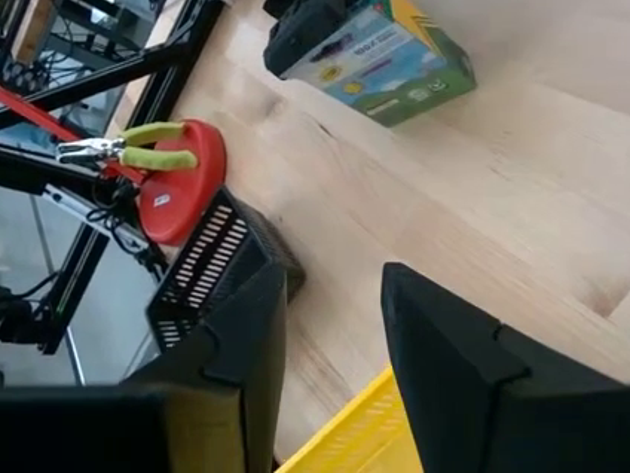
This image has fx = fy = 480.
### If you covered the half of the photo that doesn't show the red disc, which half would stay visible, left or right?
left

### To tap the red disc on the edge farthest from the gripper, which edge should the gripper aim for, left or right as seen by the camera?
left

